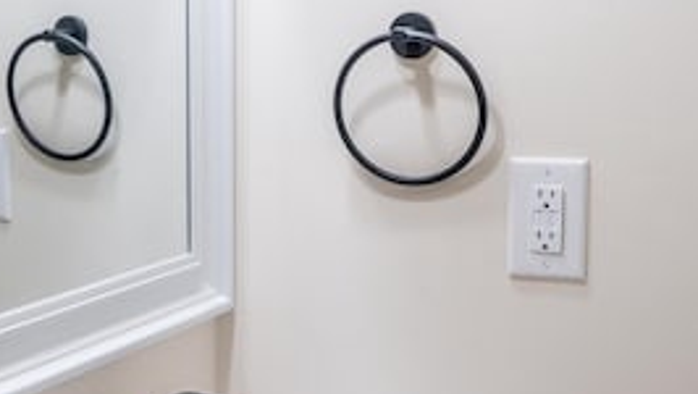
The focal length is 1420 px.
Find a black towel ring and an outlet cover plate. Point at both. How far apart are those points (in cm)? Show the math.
Black towel ring: pixel (413, 48), depth ≈ 132.4 cm
Outlet cover plate: pixel (549, 208), depth ≈ 129.2 cm
Difference in the image plane ≈ 19.1 cm
Depth difference = 132.4 - 129.2 = 3.2 cm
Distance = √(difference in the image plane² + depth difference²) = √(19.1² + 3.2²) = 19.4 cm
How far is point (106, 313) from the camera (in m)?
1.306
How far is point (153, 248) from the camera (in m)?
1.376
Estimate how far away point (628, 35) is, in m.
1.247
